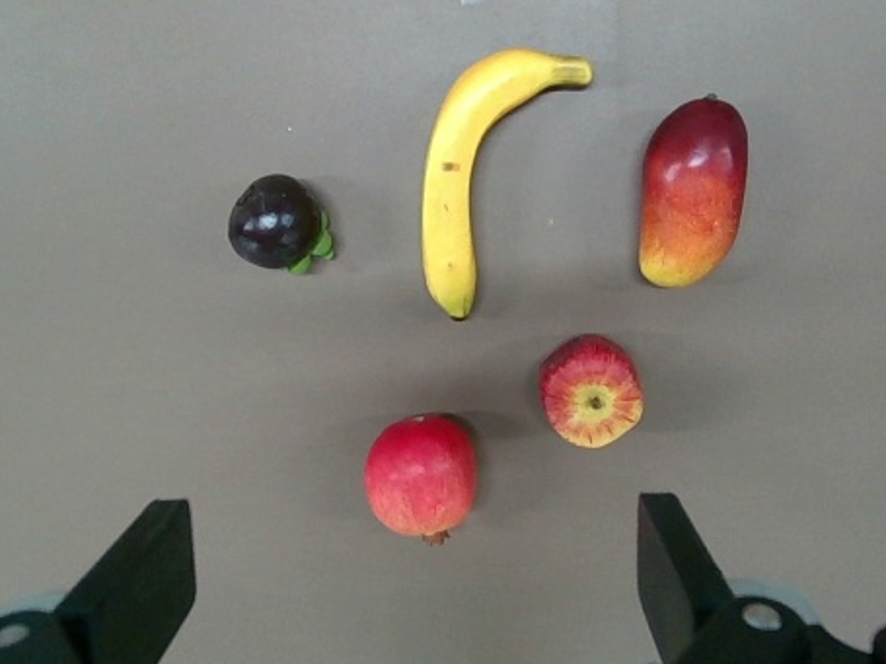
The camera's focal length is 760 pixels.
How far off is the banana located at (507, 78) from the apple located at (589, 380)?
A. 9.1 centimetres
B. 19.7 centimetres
B.
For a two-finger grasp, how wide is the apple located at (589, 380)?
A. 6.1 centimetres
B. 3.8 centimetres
A.
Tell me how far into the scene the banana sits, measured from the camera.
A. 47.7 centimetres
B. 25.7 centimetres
A.
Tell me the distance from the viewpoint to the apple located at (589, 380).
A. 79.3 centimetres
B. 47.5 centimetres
B.
